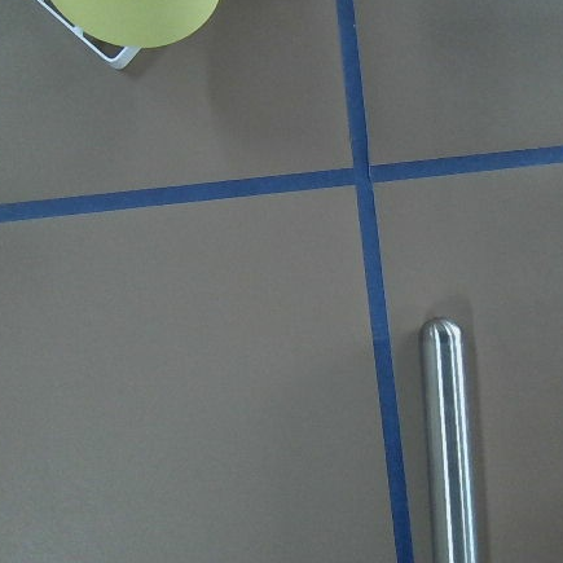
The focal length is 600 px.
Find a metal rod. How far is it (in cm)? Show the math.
Location: (443, 350)
Opposite edges: (428, 442), (469, 439)
Apparent span = √((469 - 428)² + (442 - 439)²) = 41 px
Real span ≈ 2.3 cm
Depth = focal length · real span / apparent span = 600 · 2.3 / 41 = 33.7 cm
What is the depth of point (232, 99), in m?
0.33
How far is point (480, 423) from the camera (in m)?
0.34
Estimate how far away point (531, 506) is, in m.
0.34
